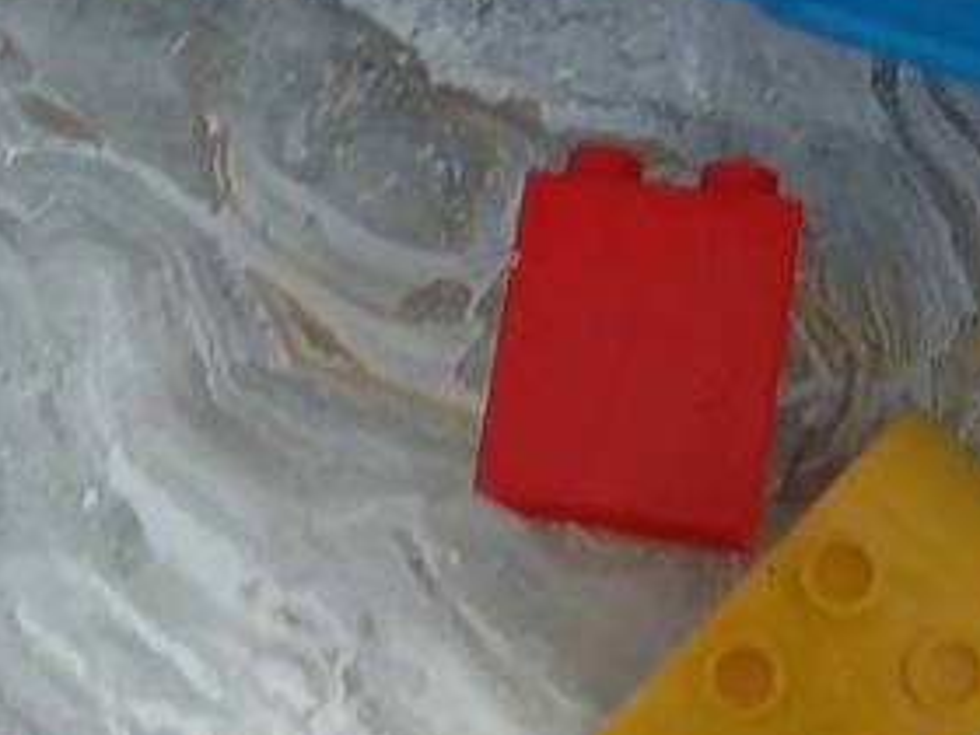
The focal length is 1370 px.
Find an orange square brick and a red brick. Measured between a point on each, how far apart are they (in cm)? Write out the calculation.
Orange square brick: pixel (848, 663), depth ~ 15.5 cm
Red brick: pixel (638, 348), depth ~ 15.1 cm
Offset in the image plane ~ 4.3 cm
Depth offset = 15.5 - 15.1 = 0.4 cm
Straight-line distance = sqrt(offset in the image plane**2 + depth offset**2) = sqrt(4.3**2 + 0.4**2) = 4.3 cm
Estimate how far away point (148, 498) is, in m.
0.192
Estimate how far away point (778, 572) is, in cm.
15.8
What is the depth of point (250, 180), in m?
0.195
